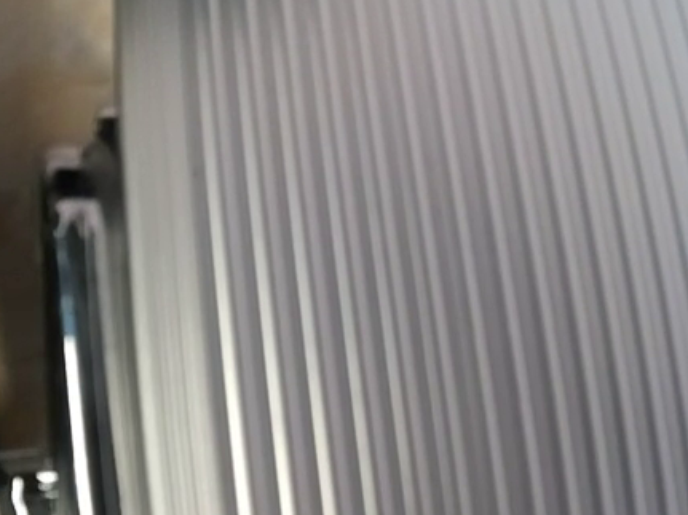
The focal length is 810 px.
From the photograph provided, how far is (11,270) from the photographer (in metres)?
0.148

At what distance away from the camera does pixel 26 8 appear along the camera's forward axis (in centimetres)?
16.0

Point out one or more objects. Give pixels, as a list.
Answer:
- chrome clasp (34, 512)

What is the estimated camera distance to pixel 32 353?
5.70 inches

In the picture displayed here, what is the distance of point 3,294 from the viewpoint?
14.6 centimetres

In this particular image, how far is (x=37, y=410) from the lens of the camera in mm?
143
